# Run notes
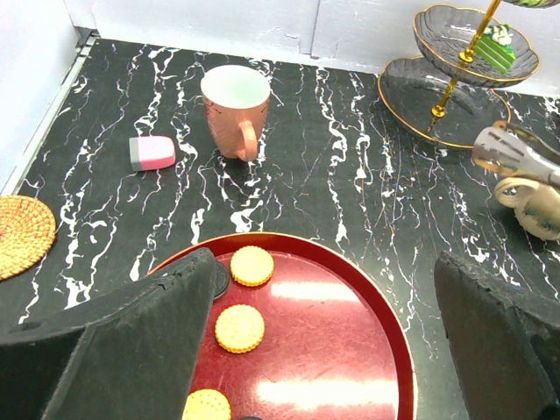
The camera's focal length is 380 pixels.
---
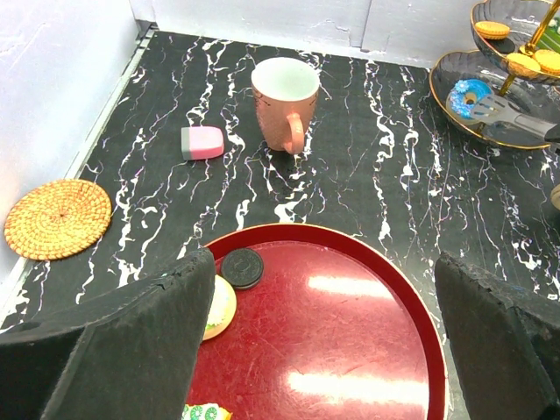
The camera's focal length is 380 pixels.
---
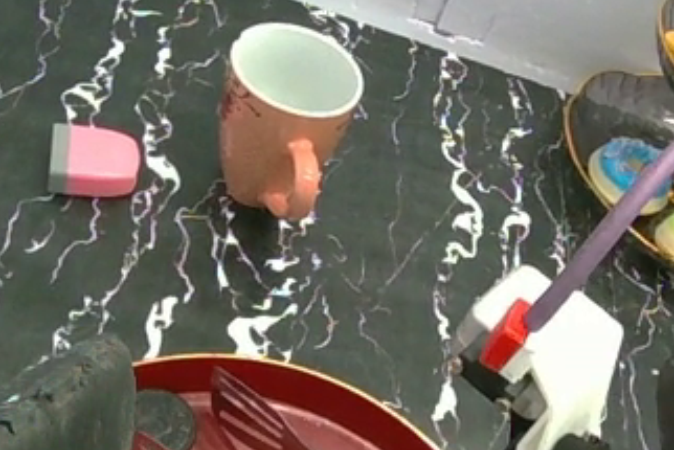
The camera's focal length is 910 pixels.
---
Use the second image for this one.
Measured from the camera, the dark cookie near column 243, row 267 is 16.0 inches away.
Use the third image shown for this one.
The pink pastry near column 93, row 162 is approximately 2.1 inches in width.
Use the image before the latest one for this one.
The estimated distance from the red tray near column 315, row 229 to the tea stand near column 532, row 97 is 19.3 inches.
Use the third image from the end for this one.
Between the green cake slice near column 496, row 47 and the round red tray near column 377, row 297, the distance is 16.6 inches.
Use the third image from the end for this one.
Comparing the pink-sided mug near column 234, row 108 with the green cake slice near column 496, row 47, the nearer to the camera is the pink-sided mug.
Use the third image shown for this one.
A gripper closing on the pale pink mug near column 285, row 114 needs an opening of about 3.0 inches.
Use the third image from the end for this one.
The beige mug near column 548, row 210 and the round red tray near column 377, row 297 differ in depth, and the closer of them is the round red tray.
